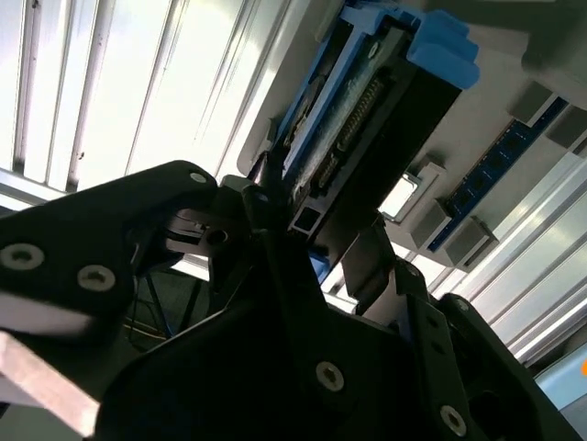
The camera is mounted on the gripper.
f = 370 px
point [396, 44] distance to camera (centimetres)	8.6
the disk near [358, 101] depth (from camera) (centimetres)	9.7
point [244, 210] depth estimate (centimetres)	11.4
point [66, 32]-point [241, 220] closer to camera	point [241, 220]
